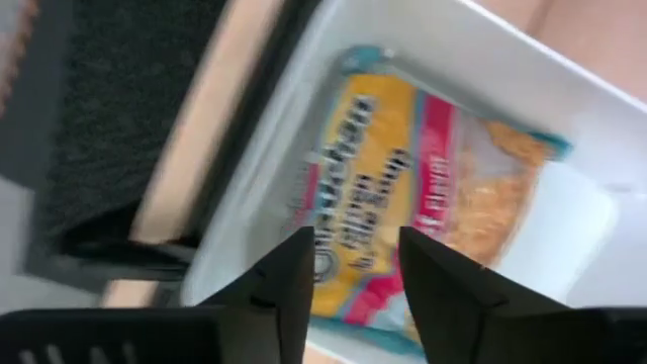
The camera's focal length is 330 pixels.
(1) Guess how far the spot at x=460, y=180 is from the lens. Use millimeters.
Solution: Approximately 139 millimeters.
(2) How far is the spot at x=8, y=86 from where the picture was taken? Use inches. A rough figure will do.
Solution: 17 inches.
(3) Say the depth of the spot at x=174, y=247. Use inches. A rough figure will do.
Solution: The depth is 7 inches.
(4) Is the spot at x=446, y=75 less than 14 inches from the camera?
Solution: yes
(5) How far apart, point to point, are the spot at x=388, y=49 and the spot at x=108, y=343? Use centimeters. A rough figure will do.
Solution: That's roughly 17 centimeters.
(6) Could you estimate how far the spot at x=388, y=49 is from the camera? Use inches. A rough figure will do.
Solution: The spot at x=388, y=49 sits about 7 inches away.
